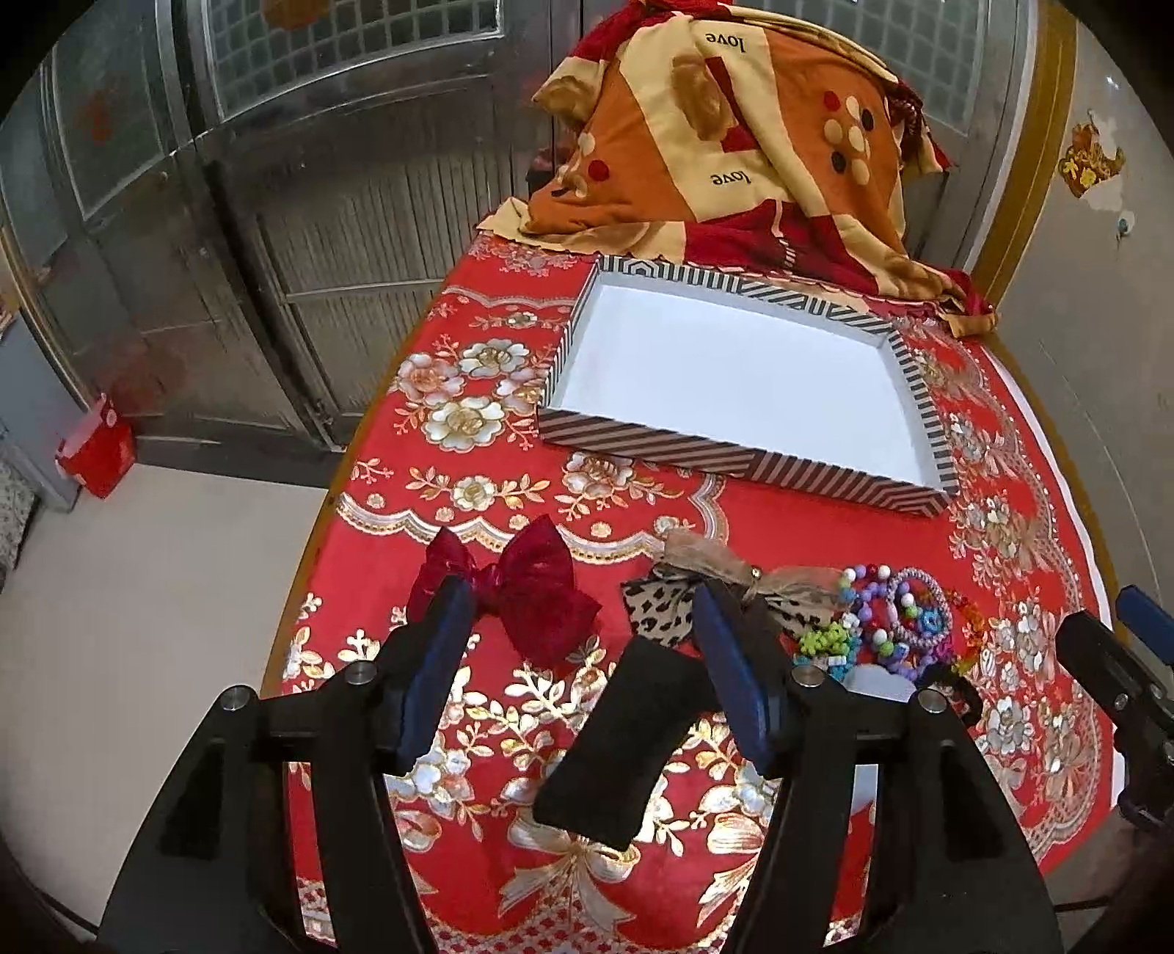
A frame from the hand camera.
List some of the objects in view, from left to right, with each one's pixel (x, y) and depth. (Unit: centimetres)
dark red hair bow: [536, 599]; 23.1 cm
black cloth pouch: [601, 790]; 17.3 cm
leopard print hair bow: [658, 605]; 25.0 cm
colorful bead bracelet: [835, 648]; 22.0 cm
colorful bead bracelet: [861, 613]; 23.0 cm
colorful bead bracelet: [925, 627]; 22.6 cm
striped white box: [928, 492]; 26.2 cm

